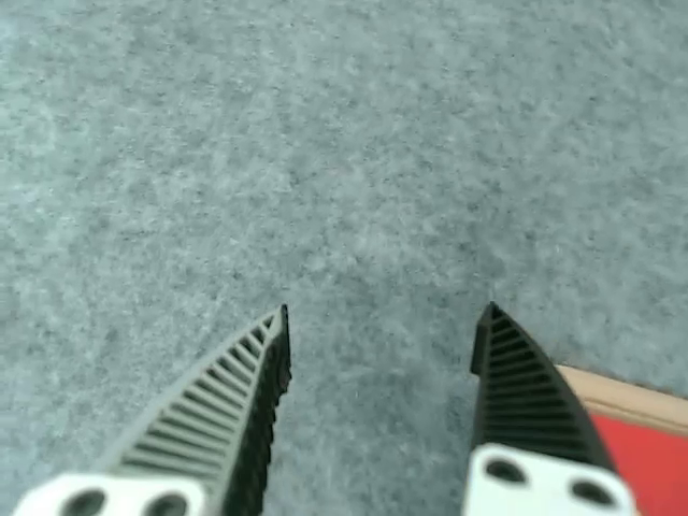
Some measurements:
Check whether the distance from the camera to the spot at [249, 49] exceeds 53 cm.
No
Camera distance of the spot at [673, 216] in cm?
23 cm
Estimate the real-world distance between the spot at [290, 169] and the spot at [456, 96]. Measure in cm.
9 cm
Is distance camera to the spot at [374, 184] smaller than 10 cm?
No
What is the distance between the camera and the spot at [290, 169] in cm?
21 cm
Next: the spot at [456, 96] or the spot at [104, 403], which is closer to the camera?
The spot at [104, 403]
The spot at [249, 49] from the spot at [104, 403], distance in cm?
16 cm
